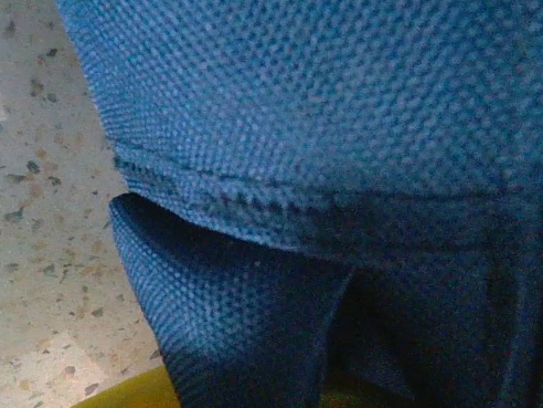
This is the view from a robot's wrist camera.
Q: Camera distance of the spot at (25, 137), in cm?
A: ~7.8 cm.
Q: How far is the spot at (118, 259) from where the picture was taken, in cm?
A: ~9.8 cm.
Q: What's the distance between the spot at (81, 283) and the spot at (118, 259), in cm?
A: ~1.0 cm.
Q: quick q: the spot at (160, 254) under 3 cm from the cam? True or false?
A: False.
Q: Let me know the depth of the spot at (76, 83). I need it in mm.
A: ~82 mm.
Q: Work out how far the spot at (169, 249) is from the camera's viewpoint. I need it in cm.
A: ~6.1 cm.
